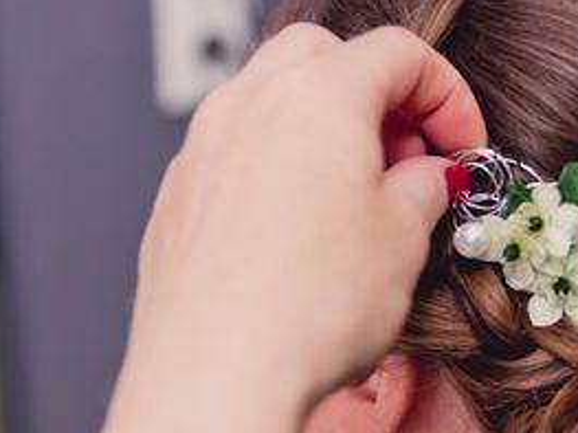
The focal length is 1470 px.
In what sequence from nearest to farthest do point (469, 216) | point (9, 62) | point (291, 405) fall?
1. point (291, 405)
2. point (469, 216)
3. point (9, 62)

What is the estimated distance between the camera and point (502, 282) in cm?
80

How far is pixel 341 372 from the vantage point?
64cm

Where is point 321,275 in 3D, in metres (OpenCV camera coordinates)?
(0.01, 0.03, 0.64)

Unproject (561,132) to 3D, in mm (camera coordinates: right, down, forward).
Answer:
(154, -48, 825)

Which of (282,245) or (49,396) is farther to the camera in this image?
(49,396)

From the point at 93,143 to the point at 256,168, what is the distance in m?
0.82

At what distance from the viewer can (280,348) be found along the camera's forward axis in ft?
2.05

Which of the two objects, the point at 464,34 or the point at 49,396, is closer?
the point at 464,34

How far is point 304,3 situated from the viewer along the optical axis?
977 mm

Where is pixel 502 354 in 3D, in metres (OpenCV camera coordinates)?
(0.12, 0.08, 0.82)

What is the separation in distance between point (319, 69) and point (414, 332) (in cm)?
20

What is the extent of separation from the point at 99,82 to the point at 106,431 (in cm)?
83

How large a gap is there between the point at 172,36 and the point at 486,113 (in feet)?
2.20

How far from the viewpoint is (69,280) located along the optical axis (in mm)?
1509

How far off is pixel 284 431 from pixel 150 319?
0.28 feet

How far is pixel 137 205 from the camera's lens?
1.51 meters

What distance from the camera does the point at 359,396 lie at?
90 centimetres

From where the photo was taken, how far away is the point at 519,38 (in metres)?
0.84

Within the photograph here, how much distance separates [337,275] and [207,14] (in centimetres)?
86

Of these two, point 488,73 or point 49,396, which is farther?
point 49,396

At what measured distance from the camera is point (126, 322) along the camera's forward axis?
1544mm

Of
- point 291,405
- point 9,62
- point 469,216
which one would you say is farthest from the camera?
point 9,62
